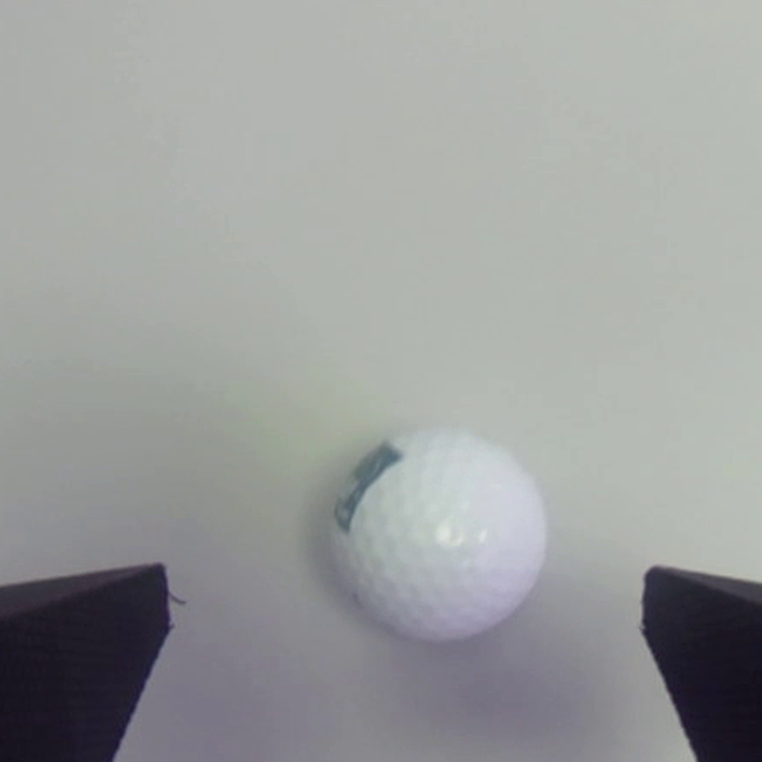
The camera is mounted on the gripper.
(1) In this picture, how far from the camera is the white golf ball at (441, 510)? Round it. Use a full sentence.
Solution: The white golf ball at (441, 510) has a depth from the camera of 14 centimetres.
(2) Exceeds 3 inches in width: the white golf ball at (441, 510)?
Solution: Nope.
